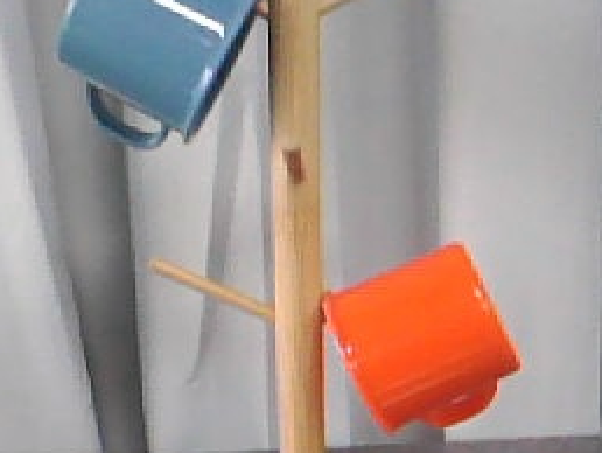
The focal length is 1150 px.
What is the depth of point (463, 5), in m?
0.620
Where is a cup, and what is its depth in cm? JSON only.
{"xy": [157, 22], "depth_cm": 45.5}
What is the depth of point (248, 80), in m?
0.617
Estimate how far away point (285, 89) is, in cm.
48.2
